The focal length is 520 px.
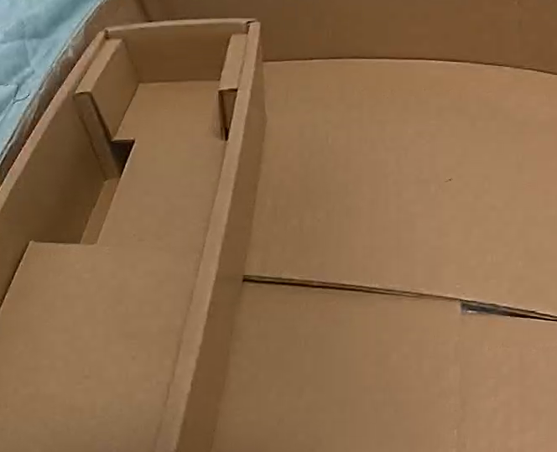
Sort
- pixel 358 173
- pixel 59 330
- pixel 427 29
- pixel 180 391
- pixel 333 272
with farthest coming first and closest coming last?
pixel 427 29
pixel 358 173
pixel 333 272
pixel 59 330
pixel 180 391

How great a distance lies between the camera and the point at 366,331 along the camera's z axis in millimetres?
192

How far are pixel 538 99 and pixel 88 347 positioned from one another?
0.286 metres

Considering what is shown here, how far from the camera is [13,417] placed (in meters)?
0.134

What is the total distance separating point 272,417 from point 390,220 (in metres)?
0.105

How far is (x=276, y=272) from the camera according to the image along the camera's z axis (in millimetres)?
217

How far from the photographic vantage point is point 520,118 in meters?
0.273

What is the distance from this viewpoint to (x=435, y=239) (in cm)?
22.1

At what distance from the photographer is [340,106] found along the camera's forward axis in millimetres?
284

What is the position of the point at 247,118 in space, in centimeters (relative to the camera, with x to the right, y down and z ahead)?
(-1.1, -4.4, 20.9)

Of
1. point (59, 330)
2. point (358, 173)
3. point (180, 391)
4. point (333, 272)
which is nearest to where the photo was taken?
point (180, 391)

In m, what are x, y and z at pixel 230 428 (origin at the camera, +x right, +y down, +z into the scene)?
(-0.015, 0.067, 0.164)

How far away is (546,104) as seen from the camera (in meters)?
0.281

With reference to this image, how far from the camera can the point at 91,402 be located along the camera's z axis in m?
0.138

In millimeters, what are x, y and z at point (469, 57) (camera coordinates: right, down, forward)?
(127, -113, 308)

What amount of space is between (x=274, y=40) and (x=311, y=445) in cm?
25.1

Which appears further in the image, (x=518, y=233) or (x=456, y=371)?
(x=518, y=233)

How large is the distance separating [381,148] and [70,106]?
14.9 cm

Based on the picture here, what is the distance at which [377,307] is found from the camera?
7.90 inches

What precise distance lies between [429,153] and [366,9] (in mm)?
110

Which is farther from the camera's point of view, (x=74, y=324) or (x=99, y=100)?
(x=99, y=100)

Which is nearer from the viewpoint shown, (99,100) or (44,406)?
(44,406)

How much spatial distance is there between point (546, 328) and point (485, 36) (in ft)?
0.640
